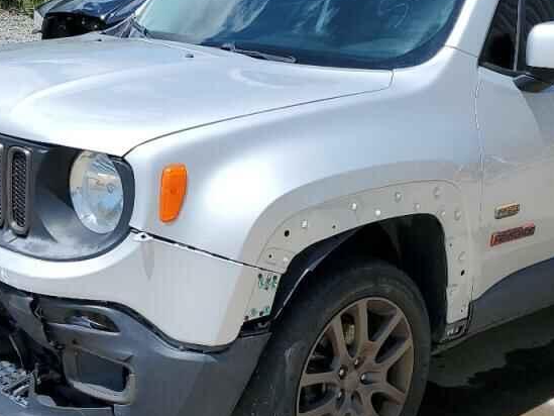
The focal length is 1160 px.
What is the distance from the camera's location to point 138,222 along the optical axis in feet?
10.6

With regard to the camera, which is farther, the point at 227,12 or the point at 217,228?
the point at 227,12

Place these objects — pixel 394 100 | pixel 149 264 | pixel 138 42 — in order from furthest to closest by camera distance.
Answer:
pixel 138 42, pixel 394 100, pixel 149 264

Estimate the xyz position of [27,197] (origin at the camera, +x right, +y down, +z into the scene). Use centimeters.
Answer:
(-74, -3, 345)

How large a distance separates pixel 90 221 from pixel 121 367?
43cm

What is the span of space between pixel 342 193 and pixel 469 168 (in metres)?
0.69

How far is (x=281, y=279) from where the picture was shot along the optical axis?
11.4ft

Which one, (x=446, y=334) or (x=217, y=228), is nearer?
(x=217, y=228)

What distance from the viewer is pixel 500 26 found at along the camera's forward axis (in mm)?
4304

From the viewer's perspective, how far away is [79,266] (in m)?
3.30

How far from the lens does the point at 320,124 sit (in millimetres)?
3572

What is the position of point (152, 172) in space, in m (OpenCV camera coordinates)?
(-0.34, -0.10, 3.21)

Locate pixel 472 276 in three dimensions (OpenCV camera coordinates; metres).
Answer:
(0.70, 0.25, 4.19)

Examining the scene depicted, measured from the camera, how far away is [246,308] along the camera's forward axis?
3.36m

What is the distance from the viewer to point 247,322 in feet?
11.1

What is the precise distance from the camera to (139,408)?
3.34 m

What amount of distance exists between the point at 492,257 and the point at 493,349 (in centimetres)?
155

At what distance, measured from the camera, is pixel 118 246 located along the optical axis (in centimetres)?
328

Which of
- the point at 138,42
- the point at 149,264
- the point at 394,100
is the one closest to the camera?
the point at 149,264

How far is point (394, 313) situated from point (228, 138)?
967 millimetres

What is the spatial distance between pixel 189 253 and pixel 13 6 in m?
15.0

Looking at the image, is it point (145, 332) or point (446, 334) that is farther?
point (446, 334)

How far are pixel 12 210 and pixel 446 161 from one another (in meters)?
1.44
